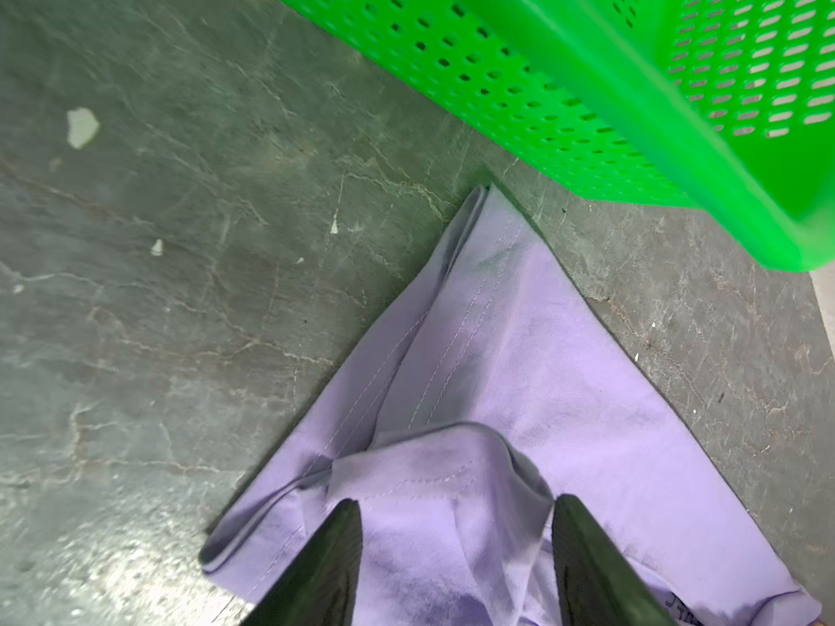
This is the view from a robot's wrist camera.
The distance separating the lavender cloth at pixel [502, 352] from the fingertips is 97 mm.
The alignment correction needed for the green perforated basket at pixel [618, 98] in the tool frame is 36 mm right and 90 mm up.
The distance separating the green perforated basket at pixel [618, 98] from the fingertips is 102 mm.
